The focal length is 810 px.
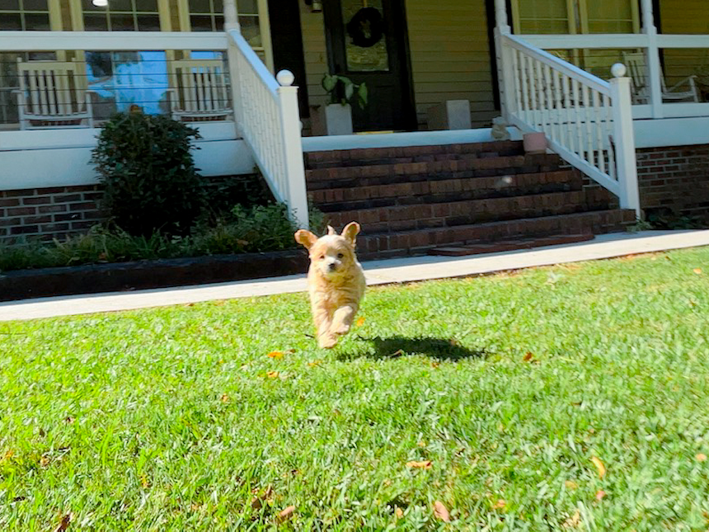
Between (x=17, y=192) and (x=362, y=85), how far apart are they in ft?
16.4

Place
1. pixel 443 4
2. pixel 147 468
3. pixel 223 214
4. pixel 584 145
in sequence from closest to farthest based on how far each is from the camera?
pixel 147 468 → pixel 223 214 → pixel 584 145 → pixel 443 4

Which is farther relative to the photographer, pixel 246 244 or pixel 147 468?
pixel 246 244

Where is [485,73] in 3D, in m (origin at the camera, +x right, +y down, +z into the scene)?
(2.05, -3.00, 12.72)

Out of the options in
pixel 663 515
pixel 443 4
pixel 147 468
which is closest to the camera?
pixel 663 515

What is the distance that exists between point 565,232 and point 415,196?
155 centimetres

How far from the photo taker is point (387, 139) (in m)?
9.48

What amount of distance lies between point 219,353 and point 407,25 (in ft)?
31.3

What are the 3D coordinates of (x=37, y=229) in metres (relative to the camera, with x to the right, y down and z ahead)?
(-3.00, -0.34, 7.62)

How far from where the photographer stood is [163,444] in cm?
234

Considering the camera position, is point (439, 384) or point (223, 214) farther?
point (223, 214)

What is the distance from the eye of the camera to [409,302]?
15.4 feet

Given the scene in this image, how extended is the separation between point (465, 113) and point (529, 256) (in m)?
5.41

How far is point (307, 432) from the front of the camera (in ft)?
7.80

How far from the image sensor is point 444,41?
1234 cm

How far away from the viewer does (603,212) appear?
8.53 meters

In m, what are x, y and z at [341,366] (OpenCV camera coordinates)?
(-0.05, 0.39, 3.15)

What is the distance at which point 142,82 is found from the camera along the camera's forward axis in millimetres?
8575

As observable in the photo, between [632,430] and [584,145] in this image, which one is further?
[584,145]

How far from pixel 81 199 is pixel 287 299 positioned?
11.8 feet

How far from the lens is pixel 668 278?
502 centimetres

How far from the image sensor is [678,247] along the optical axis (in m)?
6.72

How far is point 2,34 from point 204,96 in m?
2.18
